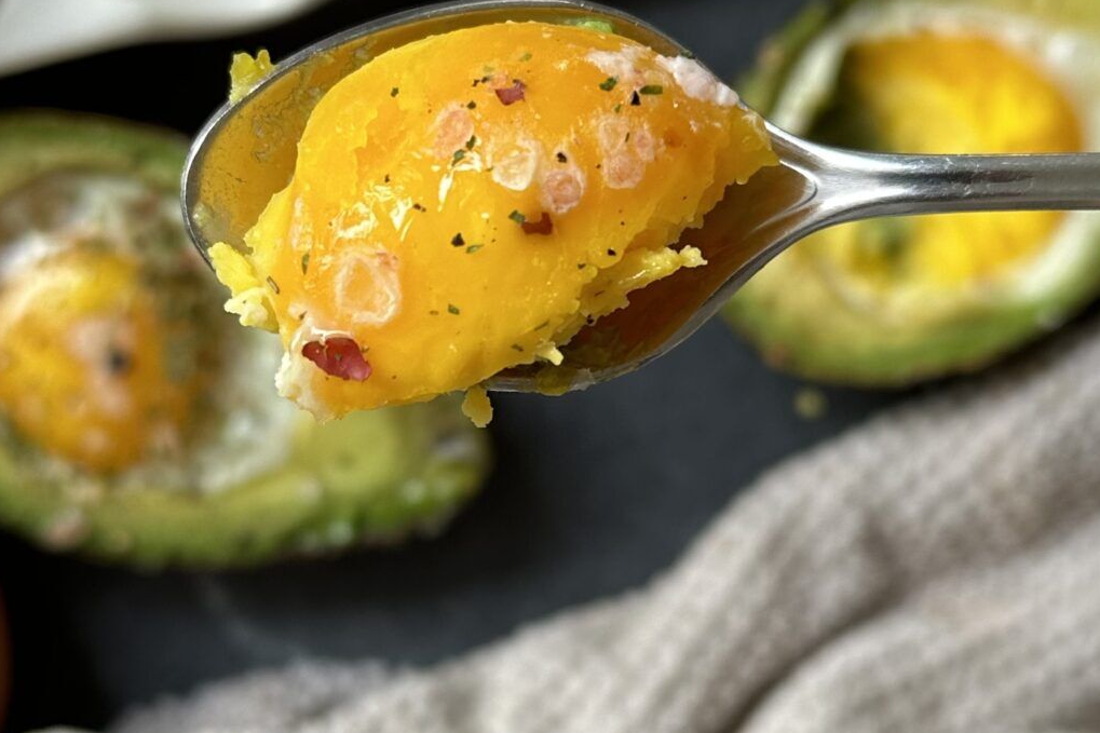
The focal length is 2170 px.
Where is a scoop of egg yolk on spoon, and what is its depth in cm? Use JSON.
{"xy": [480, 208], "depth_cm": 20.6}
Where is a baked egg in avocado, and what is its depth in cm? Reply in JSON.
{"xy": [99, 355], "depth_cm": 28.6}
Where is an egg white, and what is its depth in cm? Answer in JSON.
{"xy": [130, 229], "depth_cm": 29.0}
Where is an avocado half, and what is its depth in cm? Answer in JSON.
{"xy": [43, 492], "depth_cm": 29.0}
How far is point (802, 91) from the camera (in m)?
0.290
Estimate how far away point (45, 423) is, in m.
0.288
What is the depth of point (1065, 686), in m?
0.303
